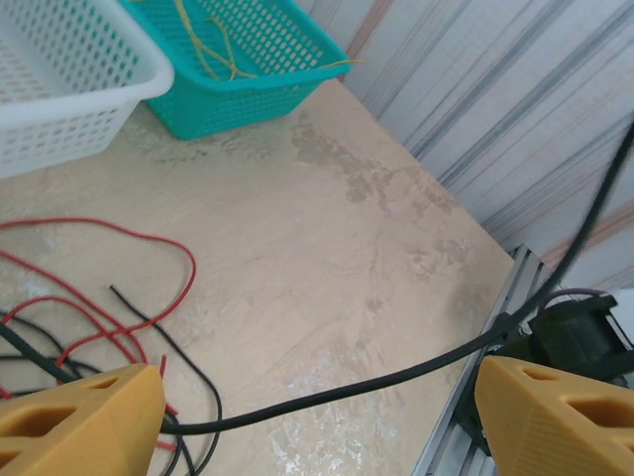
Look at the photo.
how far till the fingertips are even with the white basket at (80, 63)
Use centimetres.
31.9
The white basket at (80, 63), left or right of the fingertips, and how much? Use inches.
8.7 left
